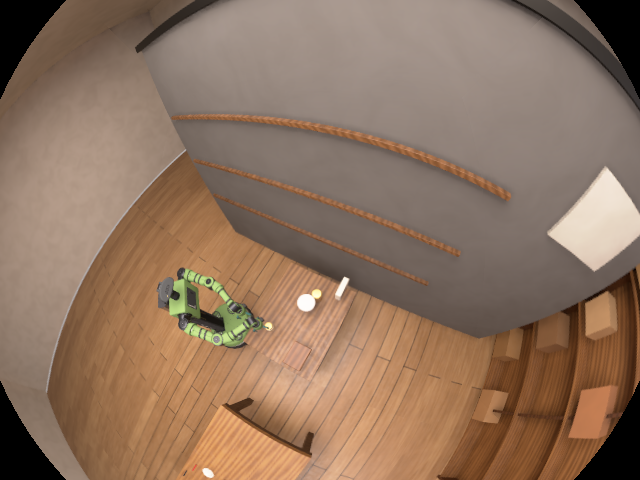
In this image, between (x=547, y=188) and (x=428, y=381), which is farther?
(x=428, y=381)

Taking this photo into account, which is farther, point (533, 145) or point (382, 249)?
point (382, 249)

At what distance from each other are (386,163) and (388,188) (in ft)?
0.53

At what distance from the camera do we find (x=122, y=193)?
11.375 feet

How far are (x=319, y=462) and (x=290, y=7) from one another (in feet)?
11.77

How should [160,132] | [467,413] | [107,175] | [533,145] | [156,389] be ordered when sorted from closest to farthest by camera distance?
[533,145]
[467,413]
[156,389]
[107,175]
[160,132]

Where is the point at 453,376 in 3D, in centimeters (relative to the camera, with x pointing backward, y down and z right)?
(-184.2, 168.3, 164.6)

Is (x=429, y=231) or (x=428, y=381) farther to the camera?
(x=428, y=381)

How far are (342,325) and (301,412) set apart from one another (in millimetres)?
1171

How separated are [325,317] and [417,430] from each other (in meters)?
1.90

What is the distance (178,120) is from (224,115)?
2.472 ft

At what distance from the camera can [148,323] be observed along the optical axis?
234.0 cm

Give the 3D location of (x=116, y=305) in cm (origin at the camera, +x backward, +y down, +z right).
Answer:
(-246.4, 121.6, -377.9)

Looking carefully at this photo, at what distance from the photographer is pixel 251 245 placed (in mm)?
2978

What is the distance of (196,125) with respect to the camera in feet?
4.45

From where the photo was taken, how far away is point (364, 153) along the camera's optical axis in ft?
3.17

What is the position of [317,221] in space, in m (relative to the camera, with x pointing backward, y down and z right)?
(-1.707, -0.150, -0.020)

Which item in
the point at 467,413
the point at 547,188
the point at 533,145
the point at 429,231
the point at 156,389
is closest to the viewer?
the point at 533,145

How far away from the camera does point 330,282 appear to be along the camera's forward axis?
6.345 ft

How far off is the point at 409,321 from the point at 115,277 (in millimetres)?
5244

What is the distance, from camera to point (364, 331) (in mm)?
2280

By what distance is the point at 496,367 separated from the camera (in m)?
1.71

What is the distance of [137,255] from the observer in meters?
3.00
